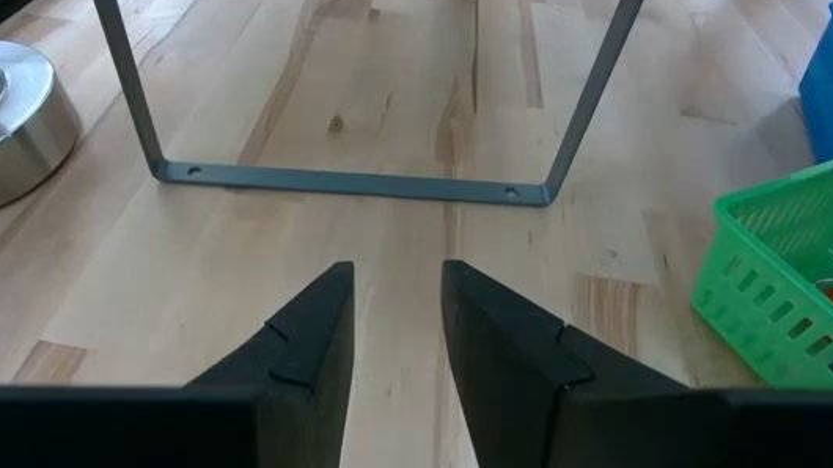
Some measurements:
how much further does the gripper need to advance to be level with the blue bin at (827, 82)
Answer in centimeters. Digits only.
21

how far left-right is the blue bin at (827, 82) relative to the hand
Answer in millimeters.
right by 271

